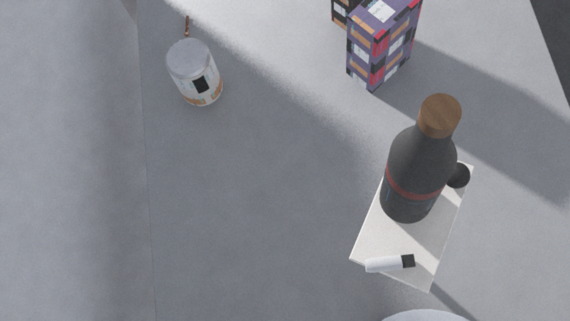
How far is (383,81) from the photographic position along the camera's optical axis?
3.089 ft

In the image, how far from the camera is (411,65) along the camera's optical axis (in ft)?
3.131

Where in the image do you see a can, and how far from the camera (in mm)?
(194, 71), 863 mm

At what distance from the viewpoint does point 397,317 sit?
79.3 centimetres

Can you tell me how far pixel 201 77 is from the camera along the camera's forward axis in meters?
0.878

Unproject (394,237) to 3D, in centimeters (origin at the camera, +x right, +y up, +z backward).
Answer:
(12.1, -8.6, -60.8)

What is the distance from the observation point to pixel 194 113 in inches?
37.85

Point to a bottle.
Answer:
(421, 161)

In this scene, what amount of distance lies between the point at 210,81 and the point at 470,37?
46.0 cm

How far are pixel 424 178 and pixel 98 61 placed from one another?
31.77 inches

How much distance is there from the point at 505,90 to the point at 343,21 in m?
0.301

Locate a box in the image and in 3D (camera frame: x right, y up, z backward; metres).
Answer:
(380, 39), at (0.137, 0.173, -0.788)

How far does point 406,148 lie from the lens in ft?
1.526

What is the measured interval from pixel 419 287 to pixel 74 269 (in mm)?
516

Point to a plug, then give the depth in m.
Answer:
[389,263], 0.585 m

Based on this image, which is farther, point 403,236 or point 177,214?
point 177,214

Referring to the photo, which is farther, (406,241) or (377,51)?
(377,51)

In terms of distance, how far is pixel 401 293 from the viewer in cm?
82.5

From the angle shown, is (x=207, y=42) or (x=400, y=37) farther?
(x=207, y=42)

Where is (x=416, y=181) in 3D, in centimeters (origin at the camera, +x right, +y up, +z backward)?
(11.5, -1.9, -48.0)

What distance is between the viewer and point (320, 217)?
2.876ft
